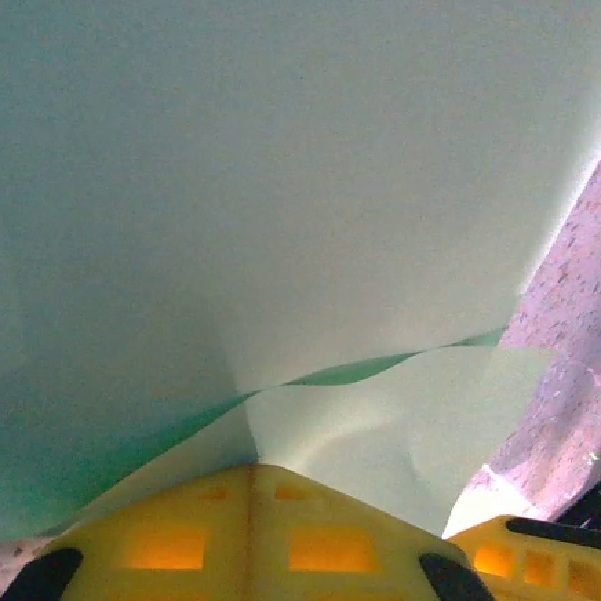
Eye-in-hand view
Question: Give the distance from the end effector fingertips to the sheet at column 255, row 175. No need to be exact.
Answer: roughly 0.06 meters

